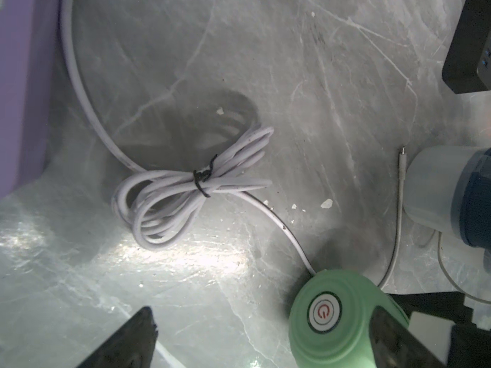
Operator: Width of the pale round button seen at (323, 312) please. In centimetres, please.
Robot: 2.4 cm
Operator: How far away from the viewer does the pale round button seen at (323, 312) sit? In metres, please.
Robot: 0.175 m
